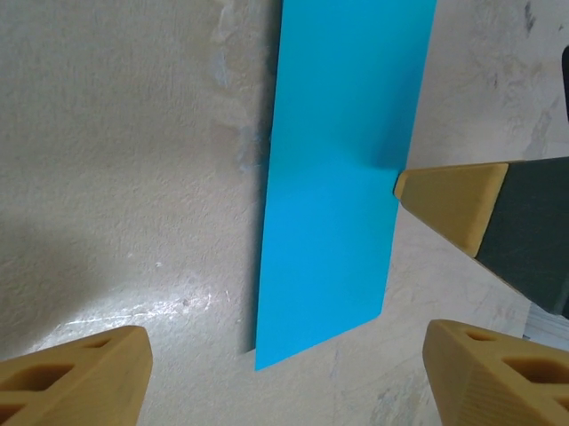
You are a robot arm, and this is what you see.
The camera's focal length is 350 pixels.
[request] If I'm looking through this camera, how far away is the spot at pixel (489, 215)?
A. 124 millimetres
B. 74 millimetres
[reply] A
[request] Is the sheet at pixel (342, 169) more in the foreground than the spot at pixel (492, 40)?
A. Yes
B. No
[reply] A
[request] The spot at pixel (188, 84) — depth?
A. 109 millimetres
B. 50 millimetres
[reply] A
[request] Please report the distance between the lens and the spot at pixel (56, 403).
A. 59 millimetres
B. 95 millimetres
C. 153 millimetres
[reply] A
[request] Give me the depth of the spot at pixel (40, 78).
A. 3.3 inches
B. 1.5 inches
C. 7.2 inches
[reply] A
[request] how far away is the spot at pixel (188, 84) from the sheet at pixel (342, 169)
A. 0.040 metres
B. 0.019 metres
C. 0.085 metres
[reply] C
